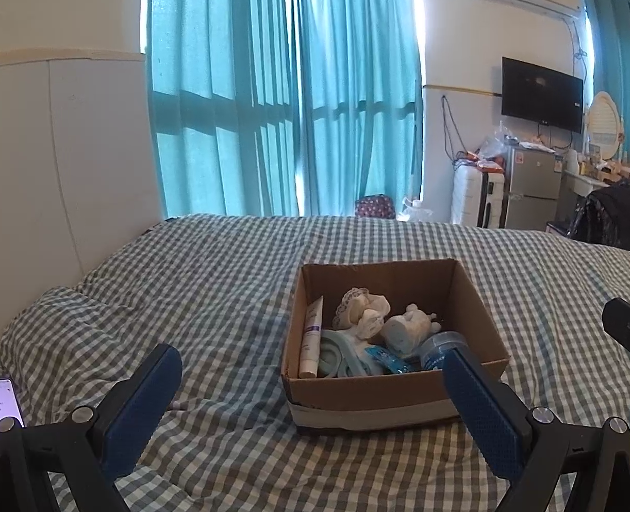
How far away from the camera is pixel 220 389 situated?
0.350m

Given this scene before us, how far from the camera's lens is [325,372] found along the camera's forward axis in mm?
328

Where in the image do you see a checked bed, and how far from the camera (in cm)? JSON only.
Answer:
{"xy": [230, 276], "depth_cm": 57.5}

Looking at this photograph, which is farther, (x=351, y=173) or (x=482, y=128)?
(x=351, y=173)

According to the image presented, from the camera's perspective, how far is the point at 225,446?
0.270 m

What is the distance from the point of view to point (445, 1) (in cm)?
156.0

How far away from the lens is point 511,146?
1608 mm

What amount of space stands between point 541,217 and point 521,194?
0.229 metres

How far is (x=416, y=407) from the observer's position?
0.268m

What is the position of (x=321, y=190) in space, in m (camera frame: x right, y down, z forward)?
(0.054, -0.509, 2.432)

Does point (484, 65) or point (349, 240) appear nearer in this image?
point (349, 240)

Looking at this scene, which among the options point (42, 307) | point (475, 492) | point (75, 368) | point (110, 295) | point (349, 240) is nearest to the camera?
point (475, 492)

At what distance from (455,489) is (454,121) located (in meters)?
2.243

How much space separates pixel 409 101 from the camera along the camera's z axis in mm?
2053

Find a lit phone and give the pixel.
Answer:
(0,406)

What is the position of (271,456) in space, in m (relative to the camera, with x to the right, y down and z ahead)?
(-0.041, 0.195, 0.261)

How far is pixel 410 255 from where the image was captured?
0.585 m

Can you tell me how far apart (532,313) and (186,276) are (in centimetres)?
61.9

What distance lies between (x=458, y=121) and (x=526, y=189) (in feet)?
2.228
